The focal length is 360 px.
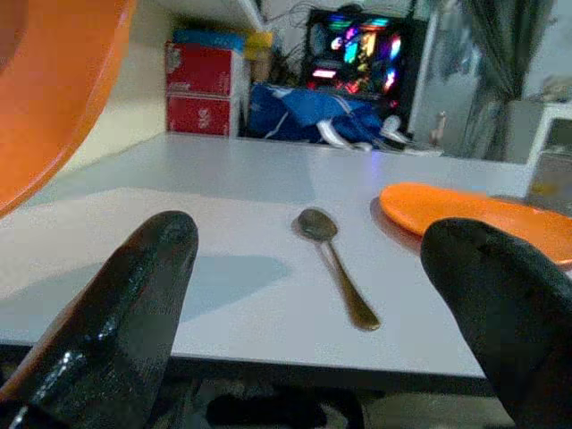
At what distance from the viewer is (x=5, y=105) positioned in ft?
0.541

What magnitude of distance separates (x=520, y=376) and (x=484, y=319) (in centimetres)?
1.3

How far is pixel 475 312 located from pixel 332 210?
0.366m

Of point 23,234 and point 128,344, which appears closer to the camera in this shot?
point 128,344

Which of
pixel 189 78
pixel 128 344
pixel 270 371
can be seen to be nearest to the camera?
pixel 128 344

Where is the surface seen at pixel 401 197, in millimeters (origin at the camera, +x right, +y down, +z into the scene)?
(156, -20, 495)

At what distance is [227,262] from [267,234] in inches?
2.68

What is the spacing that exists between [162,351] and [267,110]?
91.3cm

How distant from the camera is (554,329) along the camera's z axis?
0.062 metres

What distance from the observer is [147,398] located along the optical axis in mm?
70

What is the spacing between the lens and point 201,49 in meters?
0.812

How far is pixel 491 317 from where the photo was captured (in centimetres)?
7.7

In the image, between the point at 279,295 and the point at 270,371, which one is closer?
the point at 270,371

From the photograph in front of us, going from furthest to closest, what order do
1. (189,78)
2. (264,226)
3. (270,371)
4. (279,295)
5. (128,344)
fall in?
(189,78) → (264,226) → (279,295) → (270,371) → (128,344)

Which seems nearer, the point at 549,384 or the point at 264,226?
the point at 549,384

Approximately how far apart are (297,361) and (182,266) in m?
0.147

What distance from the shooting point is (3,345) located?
20.3 cm

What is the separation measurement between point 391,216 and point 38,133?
0.349m

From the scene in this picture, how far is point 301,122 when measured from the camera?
0.918 meters

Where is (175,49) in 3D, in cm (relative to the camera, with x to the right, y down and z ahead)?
(-25.3, -36.6, 81.0)

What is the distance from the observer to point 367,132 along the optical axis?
99.1 cm

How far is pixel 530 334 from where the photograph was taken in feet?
0.218

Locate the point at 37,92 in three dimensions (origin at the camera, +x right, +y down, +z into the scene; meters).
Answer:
(-0.115, -0.055, 0.164)
